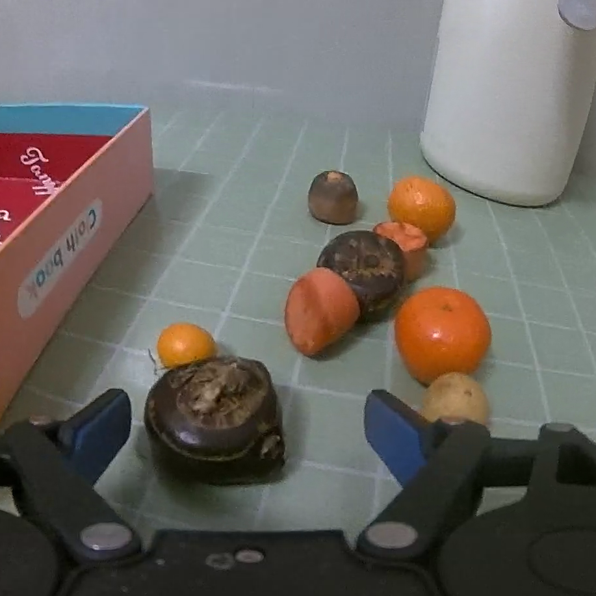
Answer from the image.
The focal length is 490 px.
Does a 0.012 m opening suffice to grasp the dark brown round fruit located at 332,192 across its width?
nope
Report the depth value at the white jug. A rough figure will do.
0.25 m
